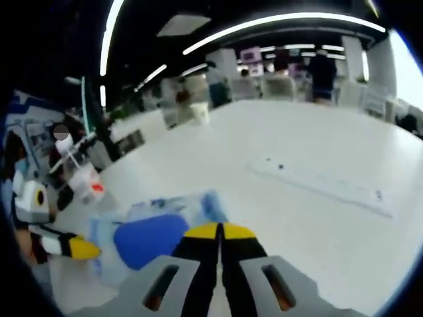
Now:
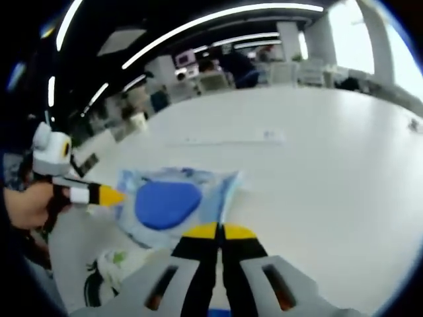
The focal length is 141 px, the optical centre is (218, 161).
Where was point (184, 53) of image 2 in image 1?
[249, 50]
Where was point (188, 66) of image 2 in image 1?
[252, 64]
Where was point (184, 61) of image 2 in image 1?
[250, 58]
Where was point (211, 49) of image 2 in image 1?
[278, 51]
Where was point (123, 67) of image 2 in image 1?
[184, 53]
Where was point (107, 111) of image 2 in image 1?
[162, 92]
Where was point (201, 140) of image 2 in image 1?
[302, 178]
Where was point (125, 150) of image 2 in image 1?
[175, 147]
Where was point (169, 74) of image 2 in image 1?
[232, 68]
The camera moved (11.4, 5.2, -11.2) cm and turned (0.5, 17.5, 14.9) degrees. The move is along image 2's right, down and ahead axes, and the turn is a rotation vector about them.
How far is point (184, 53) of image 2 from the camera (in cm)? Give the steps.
Same point in image 1: (249, 50)
Lens distortion: too large to triangulate
Depth ≈ 251.3 cm
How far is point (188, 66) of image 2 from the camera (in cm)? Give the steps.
Same point in image 1: (252, 64)
Lens distortion: too large to triangulate
Depth ≈ 270.7 cm
